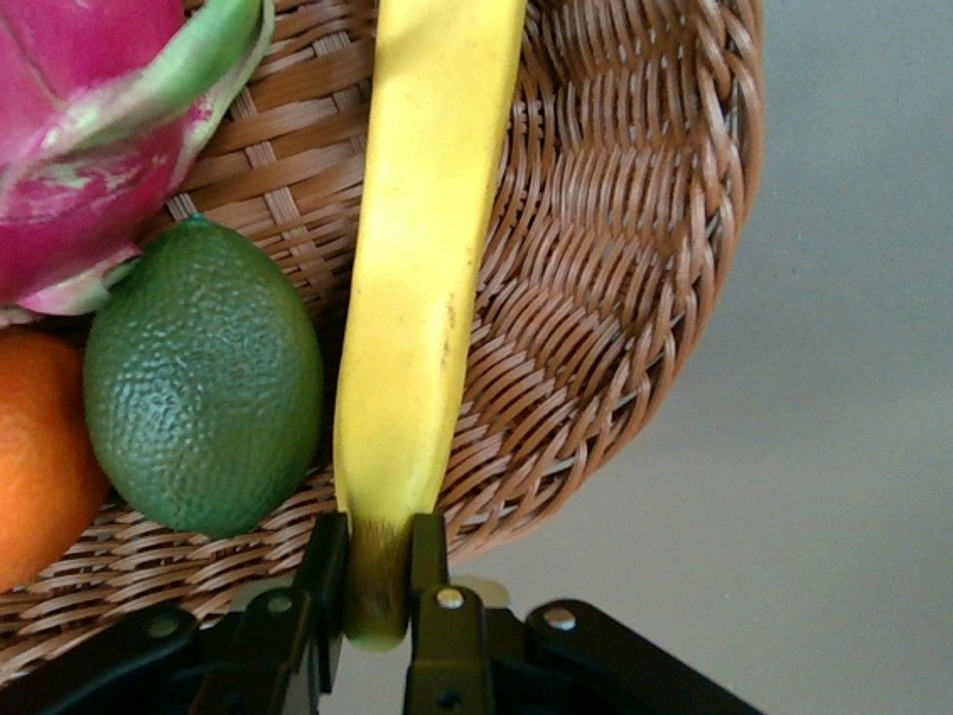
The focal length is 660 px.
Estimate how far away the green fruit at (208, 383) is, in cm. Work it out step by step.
True span ≈ 6.7 cm
Edge pixels: (118, 491), (291, 286)
Apparent span = √((291 - 118)² + (491 - 286)²) = 268 px
Depth = focal length × true span / apparent span = 660 × 6.7 / 268 = 16.5 cm
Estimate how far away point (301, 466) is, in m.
0.176
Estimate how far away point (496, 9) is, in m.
0.142
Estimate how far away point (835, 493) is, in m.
0.258
